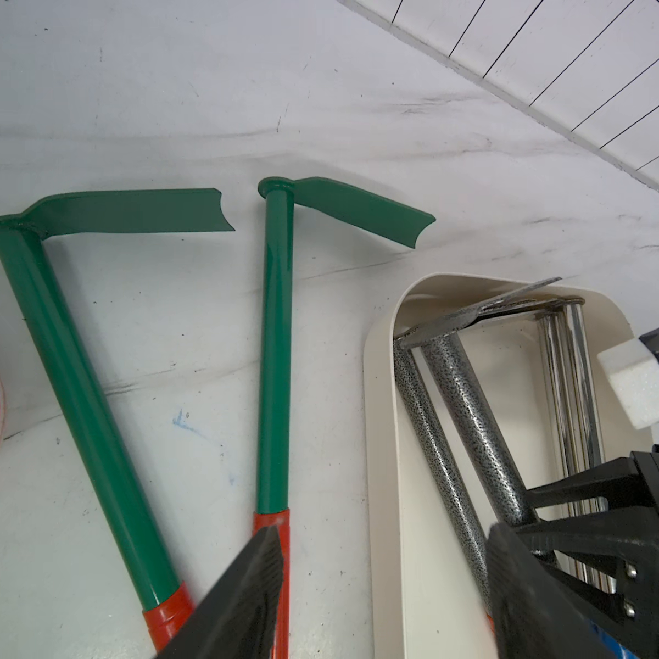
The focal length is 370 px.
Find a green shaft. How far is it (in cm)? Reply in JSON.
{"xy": [34, 284], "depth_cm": 21.5}
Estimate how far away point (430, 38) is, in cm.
42.5
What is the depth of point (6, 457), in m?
0.217
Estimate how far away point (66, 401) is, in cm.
21.4
